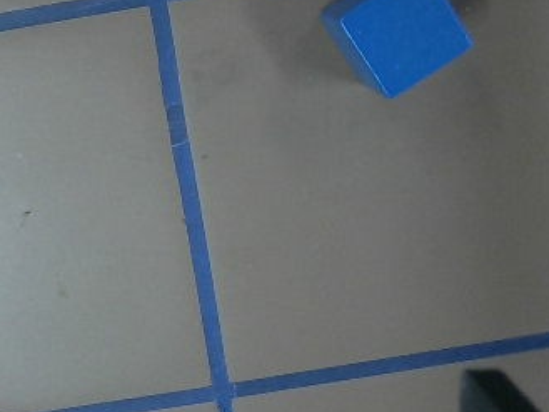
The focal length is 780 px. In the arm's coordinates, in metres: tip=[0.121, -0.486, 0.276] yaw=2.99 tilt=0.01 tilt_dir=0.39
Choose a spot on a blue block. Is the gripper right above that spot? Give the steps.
Blue block: at (397, 29)
Going straight down, the gripper lands at: (187, 157)
Gap right in the picture ≈ 0.102 m
Gap up in the picture ≈ 0.071 m
Picture right, in the arm's axes = (cos(yaw), sin(yaw)) = (cos(2.99), sin(2.99)) = (-0.989, 0.151)
Picture up, in the arm's axes = (-sin(yaw), cos(yaw)) = (-0.151, -0.989)
Move = gap right × picture right + gap up × picture up = 0.102 × (-0.989, 0.151) + 0.071 × (-0.151, -0.989) = (-0.112, -0.055) m
Goal = tip + move = (0.121, -0.486) + (-0.112, -0.055) = (0.009, -0.541) m
Distance to move = √((-0.112)² + (-0.055)²) = 0.125 m
Lined up (within 0.02 m)? 0.125 ≥ 0.02, so no
